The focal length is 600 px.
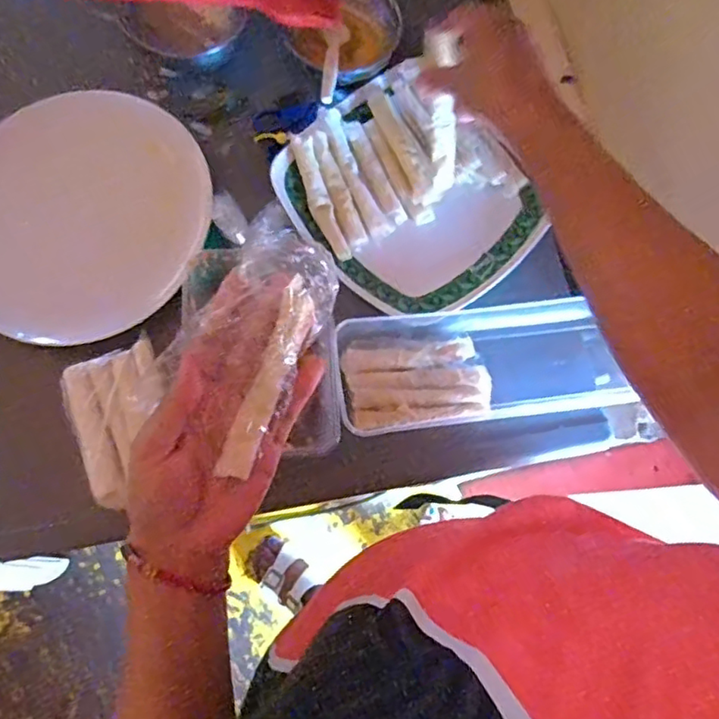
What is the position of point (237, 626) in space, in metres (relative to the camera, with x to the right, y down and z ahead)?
(-0.252, 0.548, 1.224)

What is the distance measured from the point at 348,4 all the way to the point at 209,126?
0.174m

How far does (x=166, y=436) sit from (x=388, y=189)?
0.340 meters

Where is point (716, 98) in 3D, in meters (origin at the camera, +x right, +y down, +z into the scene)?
(0.293, -0.215, 0.510)

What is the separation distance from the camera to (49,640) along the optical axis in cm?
118.6

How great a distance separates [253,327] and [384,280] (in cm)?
23.4

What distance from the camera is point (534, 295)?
538mm

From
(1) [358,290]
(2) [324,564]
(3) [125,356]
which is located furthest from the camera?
(2) [324,564]

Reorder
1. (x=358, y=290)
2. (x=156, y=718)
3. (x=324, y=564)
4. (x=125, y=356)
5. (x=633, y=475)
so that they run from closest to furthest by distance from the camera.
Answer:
1. (x=156, y=718)
2. (x=125, y=356)
3. (x=358, y=290)
4. (x=633, y=475)
5. (x=324, y=564)

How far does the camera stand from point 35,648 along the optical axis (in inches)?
46.14

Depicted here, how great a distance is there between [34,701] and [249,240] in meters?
1.148

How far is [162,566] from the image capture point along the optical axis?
0.319 meters

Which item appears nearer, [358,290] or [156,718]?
[156,718]

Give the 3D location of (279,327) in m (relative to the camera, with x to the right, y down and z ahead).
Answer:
(-0.046, -0.018, 0.336)

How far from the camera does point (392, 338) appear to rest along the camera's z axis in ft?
1.694

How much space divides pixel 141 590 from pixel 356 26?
523 millimetres

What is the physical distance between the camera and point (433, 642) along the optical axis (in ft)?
0.844

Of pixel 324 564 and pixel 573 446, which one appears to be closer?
pixel 573 446

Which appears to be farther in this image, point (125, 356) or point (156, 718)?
point (125, 356)

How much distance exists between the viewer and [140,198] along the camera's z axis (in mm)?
533

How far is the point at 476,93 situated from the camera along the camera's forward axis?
463 mm

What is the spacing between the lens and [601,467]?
758 millimetres

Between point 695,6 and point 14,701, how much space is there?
1.489 m
